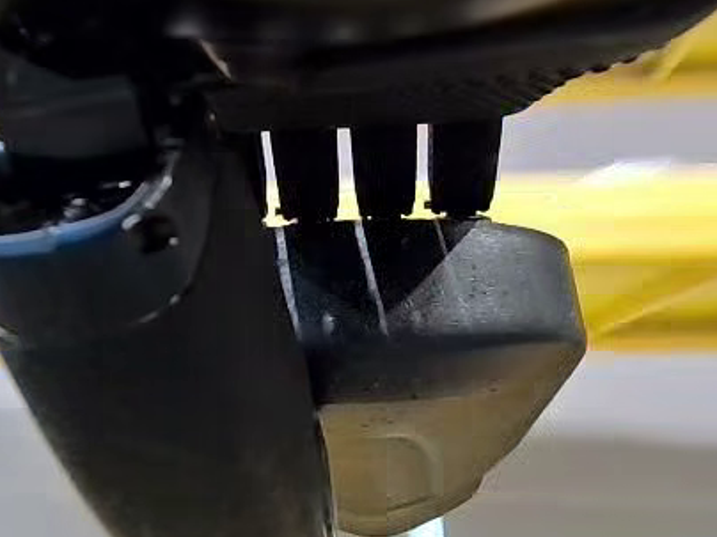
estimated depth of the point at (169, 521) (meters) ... 0.079
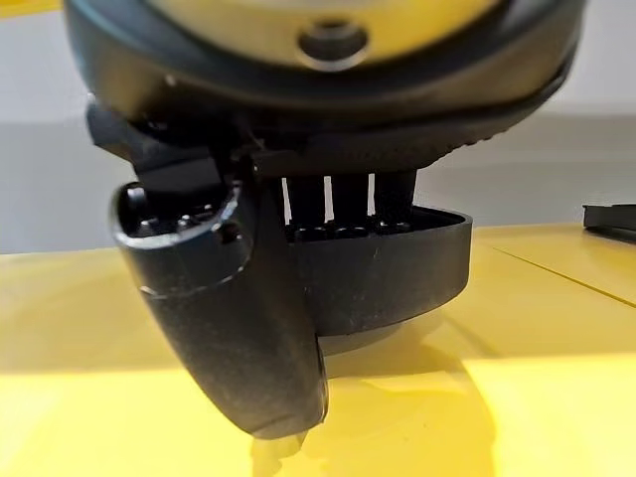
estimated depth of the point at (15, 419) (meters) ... 0.110
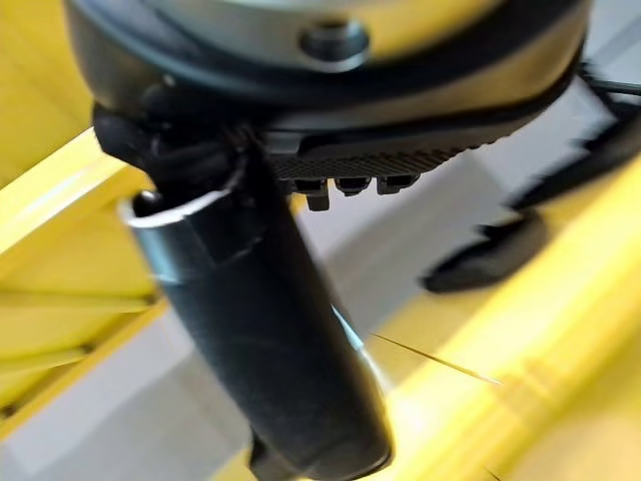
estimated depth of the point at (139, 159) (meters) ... 0.057
